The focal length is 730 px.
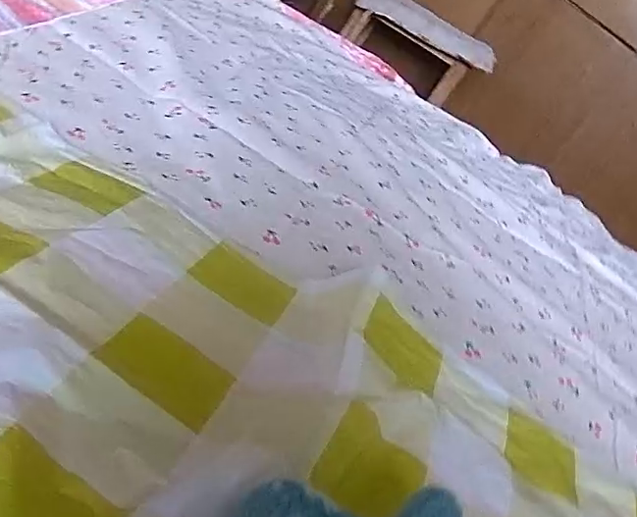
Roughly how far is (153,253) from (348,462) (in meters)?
0.16

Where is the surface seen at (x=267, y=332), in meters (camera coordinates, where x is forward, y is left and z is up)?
(0.376, 0.026, -0.038)

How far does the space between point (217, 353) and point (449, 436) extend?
125 millimetres

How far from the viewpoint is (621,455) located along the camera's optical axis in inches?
18.48

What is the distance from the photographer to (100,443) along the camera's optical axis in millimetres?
247

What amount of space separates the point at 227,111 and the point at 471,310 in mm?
261

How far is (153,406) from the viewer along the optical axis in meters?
0.28

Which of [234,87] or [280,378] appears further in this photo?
[234,87]

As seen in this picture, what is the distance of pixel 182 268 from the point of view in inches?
15.13

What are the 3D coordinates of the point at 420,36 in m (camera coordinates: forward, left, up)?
(1.688, -0.233, 0.535)

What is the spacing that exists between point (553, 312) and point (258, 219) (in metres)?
0.28

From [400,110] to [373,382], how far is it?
64.4 centimetres

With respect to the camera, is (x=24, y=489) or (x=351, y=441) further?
(x=351, y=441)

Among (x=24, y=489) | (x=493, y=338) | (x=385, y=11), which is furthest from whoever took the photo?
(x=385, y=11)

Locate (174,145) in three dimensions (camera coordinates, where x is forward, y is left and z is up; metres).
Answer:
(0.523, 0.104, 0.084)

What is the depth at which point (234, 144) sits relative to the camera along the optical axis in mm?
567

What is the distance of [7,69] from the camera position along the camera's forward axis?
488mm

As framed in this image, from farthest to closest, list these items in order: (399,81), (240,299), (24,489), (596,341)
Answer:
(399,81) > (596,341) > (240,299) > (24,489)

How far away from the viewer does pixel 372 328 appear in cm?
39.2

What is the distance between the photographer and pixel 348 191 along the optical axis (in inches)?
23.69

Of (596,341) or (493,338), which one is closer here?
(493,338)

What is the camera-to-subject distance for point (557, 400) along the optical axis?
48.5 centimetres
